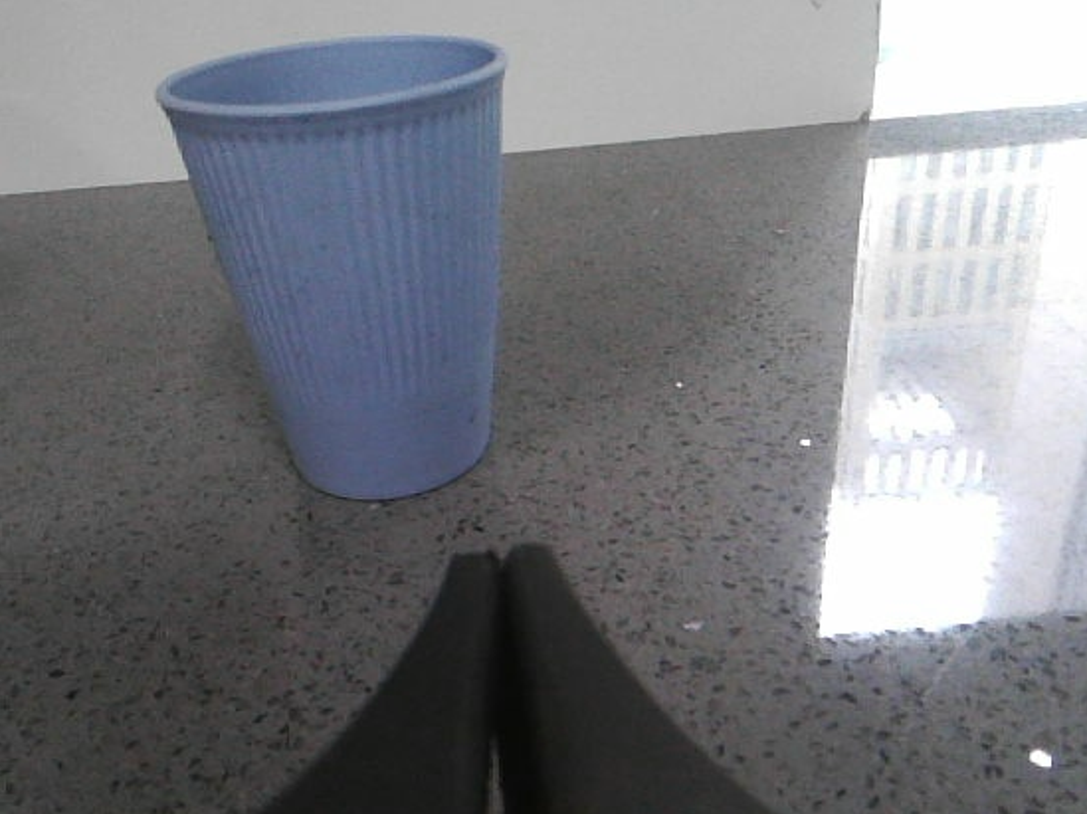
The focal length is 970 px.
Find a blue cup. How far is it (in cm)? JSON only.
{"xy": [357, 260], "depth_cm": 21.8}
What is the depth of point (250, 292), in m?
0.233
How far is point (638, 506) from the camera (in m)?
0.250
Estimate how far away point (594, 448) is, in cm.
27.5
